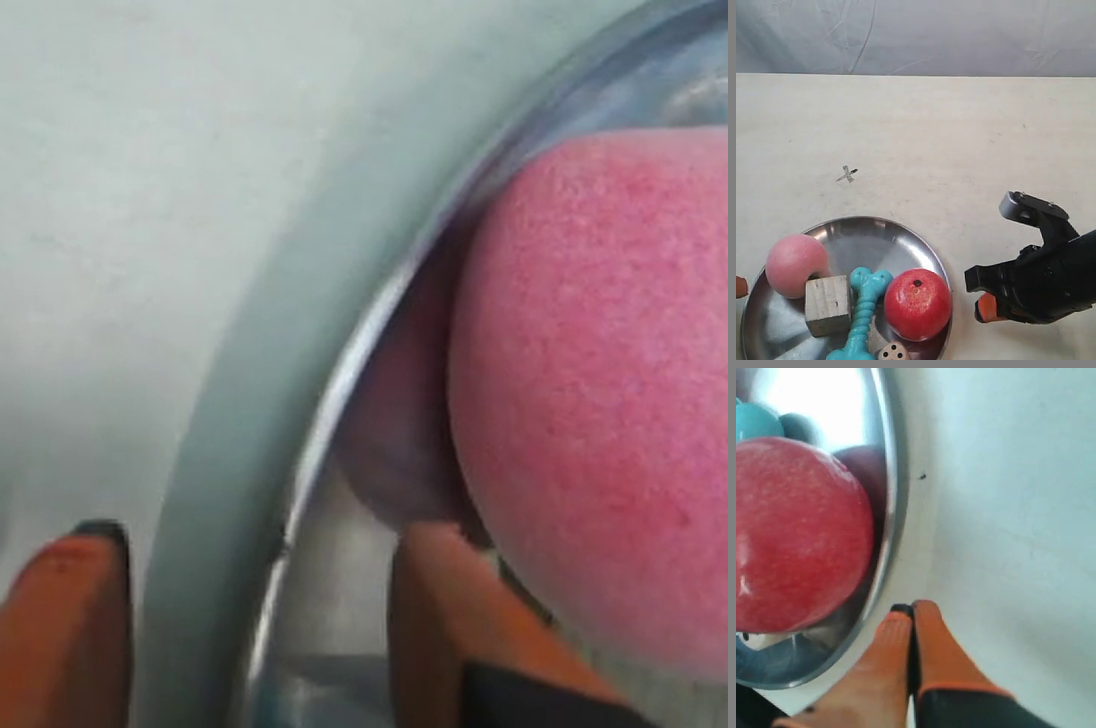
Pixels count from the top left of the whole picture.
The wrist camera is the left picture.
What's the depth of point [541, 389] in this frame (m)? 0.139 meters
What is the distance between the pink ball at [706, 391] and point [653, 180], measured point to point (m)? 0.030 meters
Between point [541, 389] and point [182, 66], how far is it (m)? 0.066 meters
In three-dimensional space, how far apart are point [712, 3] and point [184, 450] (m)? 0.108 meters
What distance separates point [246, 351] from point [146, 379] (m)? 0.016 meters
